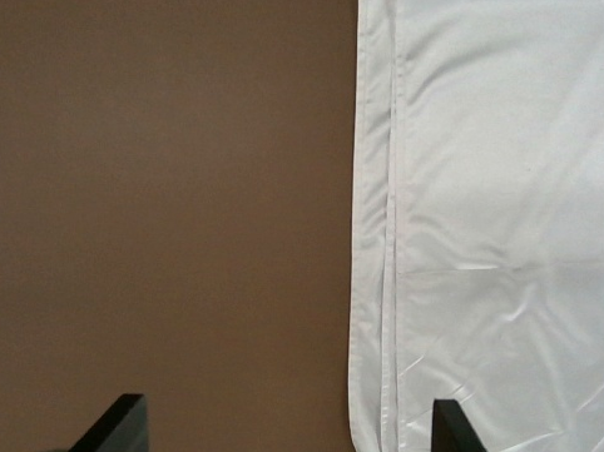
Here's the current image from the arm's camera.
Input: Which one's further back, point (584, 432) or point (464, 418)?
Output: point (584, 432)
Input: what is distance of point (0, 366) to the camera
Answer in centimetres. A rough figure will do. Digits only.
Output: 65
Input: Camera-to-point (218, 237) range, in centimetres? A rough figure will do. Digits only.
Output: 61
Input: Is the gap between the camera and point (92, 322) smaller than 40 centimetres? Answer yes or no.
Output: No.
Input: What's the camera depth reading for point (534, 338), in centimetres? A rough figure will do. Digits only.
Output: 61
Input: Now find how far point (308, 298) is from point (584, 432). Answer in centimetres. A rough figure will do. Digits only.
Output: 41
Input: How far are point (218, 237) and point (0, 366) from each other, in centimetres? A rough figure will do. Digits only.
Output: 34
